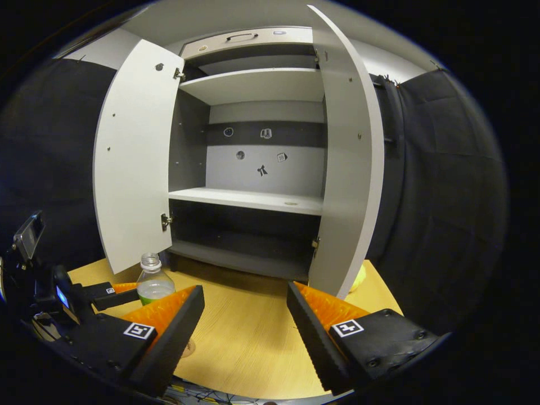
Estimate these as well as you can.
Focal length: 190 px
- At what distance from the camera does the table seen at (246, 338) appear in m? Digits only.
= 0.350
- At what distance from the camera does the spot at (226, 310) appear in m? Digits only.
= 0.453
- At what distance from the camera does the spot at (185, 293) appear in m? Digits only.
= 0.114
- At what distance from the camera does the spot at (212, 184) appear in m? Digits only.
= 0.728
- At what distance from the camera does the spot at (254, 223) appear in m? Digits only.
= 0.755
